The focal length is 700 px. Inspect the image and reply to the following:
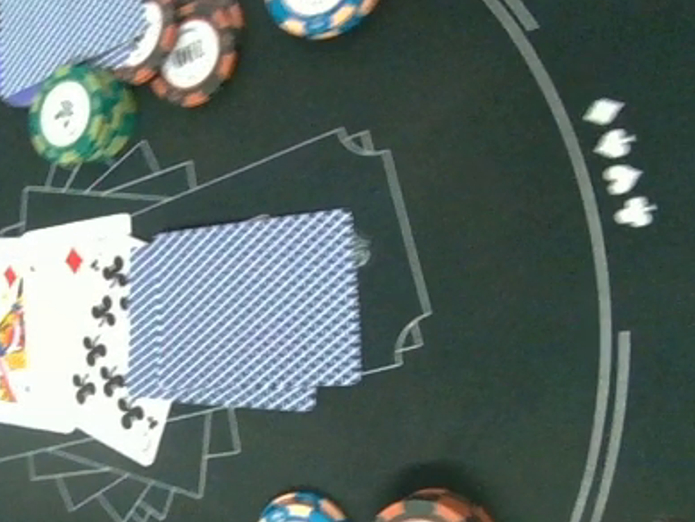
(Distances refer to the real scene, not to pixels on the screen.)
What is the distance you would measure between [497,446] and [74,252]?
19.3 cm

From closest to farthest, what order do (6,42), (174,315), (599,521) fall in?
(599,521) → (174,315) → (6,42)

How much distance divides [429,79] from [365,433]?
0.12 meters

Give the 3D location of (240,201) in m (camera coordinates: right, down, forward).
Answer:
(-0.041, -0.023, 0.268)

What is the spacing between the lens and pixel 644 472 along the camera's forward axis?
0.680 ft

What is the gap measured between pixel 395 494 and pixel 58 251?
0.18 meters

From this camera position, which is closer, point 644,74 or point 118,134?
point 644,74

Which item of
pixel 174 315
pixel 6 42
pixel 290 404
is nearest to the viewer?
pixel 290 404

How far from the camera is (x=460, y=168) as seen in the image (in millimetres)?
236

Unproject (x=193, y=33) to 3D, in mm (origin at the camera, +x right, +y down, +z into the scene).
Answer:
(-60, -88, 273)

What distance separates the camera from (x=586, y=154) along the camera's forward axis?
0.724 ft

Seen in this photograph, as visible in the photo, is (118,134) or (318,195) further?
(118,134)

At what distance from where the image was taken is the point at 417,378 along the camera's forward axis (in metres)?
0.24

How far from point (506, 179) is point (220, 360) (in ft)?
0.40

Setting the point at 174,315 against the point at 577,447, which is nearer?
the point at 577,447

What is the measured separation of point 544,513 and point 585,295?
6.8 centimetres

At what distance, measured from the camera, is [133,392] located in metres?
0.28

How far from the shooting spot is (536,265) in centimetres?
22.4

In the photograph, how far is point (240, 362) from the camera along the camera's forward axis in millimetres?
261

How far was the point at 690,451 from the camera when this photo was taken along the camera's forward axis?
0.20m

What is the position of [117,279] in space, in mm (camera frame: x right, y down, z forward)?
(-97, 8, 288)

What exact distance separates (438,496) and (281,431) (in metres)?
0.06

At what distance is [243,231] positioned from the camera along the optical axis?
26.5 cm
